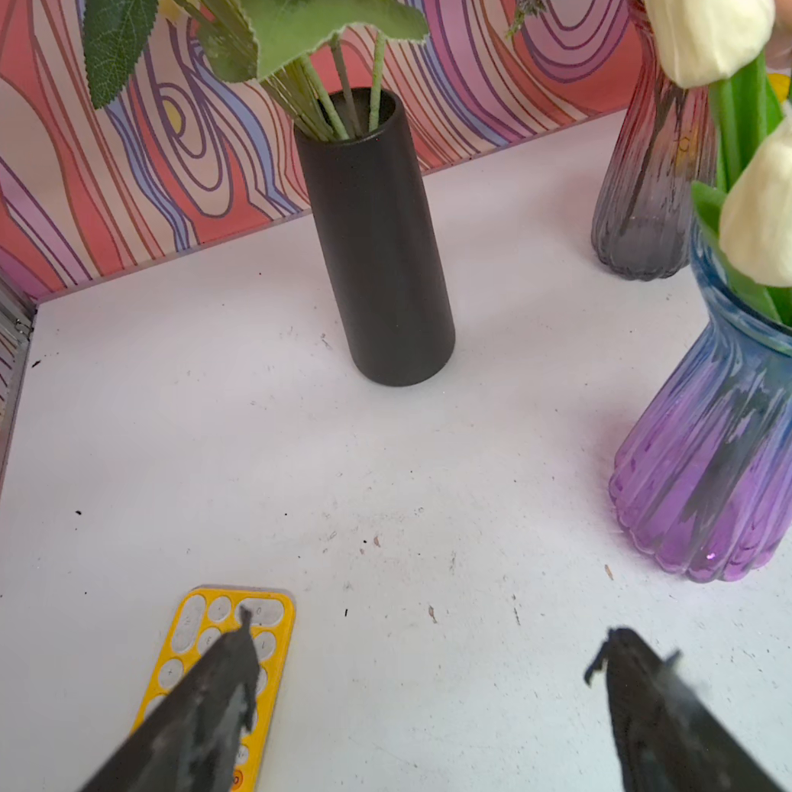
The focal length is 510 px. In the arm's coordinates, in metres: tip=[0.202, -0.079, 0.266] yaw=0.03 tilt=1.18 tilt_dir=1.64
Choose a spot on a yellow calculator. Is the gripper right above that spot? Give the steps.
Yellow calculator: pixel (209, 610)
Where the gripper would land: (470, 779)
Offset right in the image ≈ -0.177 m
Offset up in the image ≈ 0.091 m
Image right, in the arm's axes = (cos(yaw), sin(yaw)) = (cos(0.03), sin(0.03)) = (1.000, 0.030)
Image up, in the arm's axes = (-sin(yaw), cos(yaw)) = (-0.030, 1.000)
Move = offset right * image right + offset up * image up = -0.177 * (1.000, 0.030) + 0.091 * (-0.030, 1.000) = (-0.180, 0.086) m
New position = tip + move = (0.202, -0.079) + (-0.180, 0.086) = (0.022, 0.007) m
Length of the move = sqrt((-0.180)^2 + 0.086^2) = 0.199 m
Lined up (within 0.02 m)? 0.199 >= 0.02, so no
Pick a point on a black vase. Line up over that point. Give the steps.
Black vase: pixel (367, 193)
Where the gripper would land: (470, 779)
Offset right in the image ≈ -0.041 m
Offset up in the image ≈ 0.266 m
Image right, in the arm's axes = (cos(yaw), sin(yaw)) = (cos(0.03), sin(0.03)) = (1.000, 0.030)
Image up, in the arm's axes = (-sin(yaw), cos(yaw)) = (-0.030, 1.000)
Move = offset right * image right + offset up * image up = -0.041 * (1.000, 0.030) + 0.266 * (-0.030, 1.000) = (-0.049, 0.265) m
New position = tip + move = (0.202, -0.079) + (-0.049, 0.265) = (0.153, 0.186) m
Length of the move = sqrt((-0.049)^2 + 0.265^2) = 0.269 m
Lined up before the move (within 0.02 m)? 0.269 >= 0.02, so no
